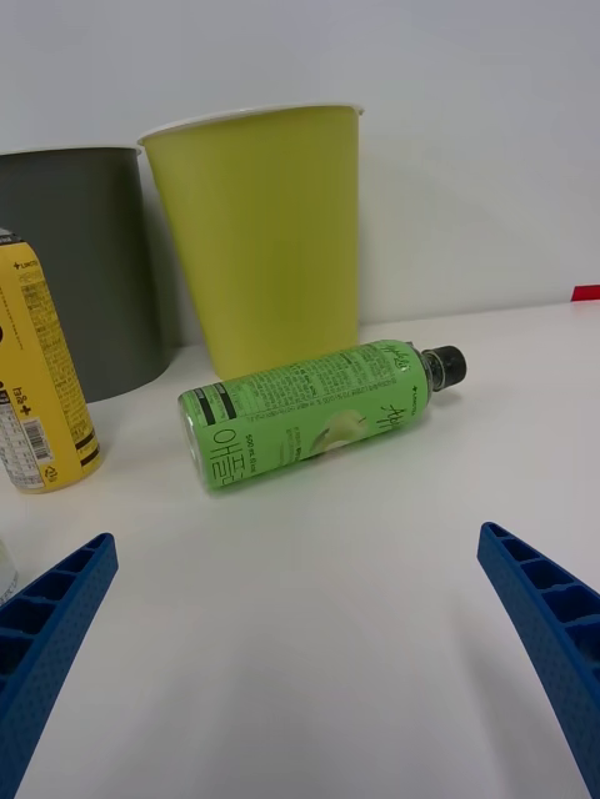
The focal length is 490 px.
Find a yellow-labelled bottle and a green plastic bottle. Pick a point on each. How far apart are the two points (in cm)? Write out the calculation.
Yellow-labelled bottle: pixel (38, 370), depth ≈ 31.1 cm
Green plastic bottle: pixel (318, 410), depth ≈ 30.5 cm
Offset across the image ≈ 18.0 cm
Depth offset = 31.1 − 30.5 = 0.6 cm
Straight-line distance = √(offset across the image² + depth offset²) = √(18.0² + 0.6²) = 18.0 cm
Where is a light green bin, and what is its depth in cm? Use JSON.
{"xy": [265, 236], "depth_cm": 40.9}
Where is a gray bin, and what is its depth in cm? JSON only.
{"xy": [75, 284], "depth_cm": 44.4}
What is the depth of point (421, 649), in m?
0.192
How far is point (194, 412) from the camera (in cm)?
28.8
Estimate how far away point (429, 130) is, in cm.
52.7
